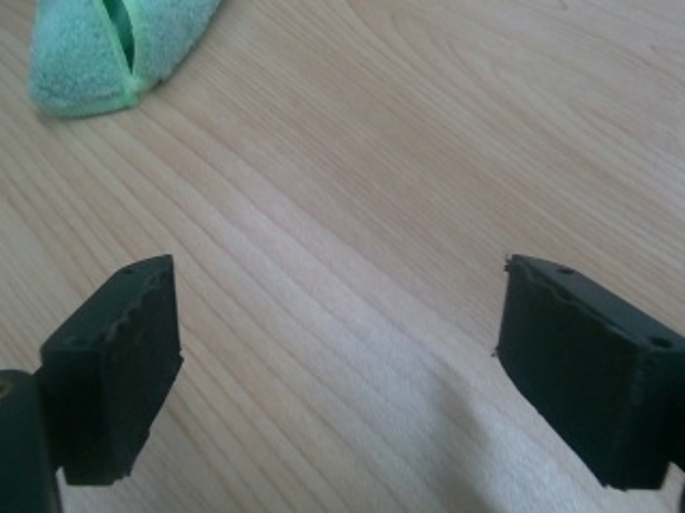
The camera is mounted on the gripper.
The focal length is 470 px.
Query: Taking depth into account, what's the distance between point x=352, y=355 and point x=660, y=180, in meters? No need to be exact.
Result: 0.12 meters
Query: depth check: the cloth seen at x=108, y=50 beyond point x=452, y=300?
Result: Yep
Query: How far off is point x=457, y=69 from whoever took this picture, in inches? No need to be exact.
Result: 8 inches
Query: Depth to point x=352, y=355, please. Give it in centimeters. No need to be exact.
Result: 14 centimeters
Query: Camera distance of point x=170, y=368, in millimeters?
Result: 87 millimeters
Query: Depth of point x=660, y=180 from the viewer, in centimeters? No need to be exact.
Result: 17 centimeters
